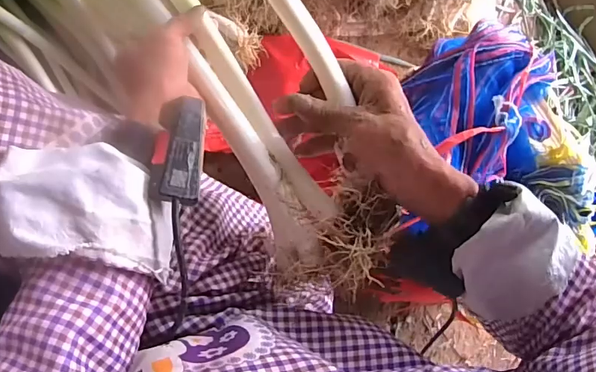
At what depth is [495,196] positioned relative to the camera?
0.326 meters

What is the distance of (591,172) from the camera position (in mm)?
956

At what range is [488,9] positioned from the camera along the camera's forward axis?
109.5 cm

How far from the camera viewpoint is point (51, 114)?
0.931ft

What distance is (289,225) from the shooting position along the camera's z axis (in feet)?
1.216

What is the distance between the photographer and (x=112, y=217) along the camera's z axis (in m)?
0.270

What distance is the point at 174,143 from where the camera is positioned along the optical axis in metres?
0.294

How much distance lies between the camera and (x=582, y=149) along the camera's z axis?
932 millimetres

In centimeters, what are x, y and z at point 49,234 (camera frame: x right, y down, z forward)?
(-14.8, 3.2, 24.9)

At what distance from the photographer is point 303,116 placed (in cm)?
36.1

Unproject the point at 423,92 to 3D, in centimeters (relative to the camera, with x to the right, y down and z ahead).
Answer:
(21.6, -14.8, 74.0)

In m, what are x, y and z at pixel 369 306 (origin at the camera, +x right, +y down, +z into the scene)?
(0.180, 0.286, 1.072)
